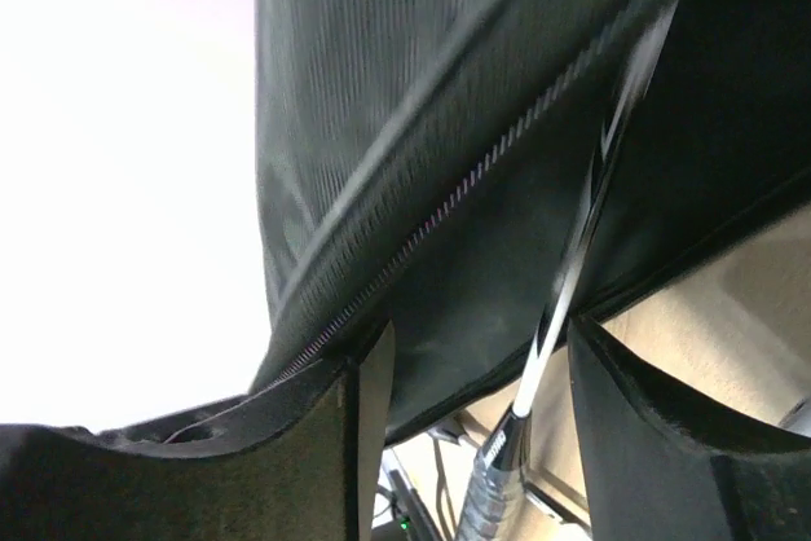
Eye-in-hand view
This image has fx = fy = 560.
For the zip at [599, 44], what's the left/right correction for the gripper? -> 1.6 cm to the right
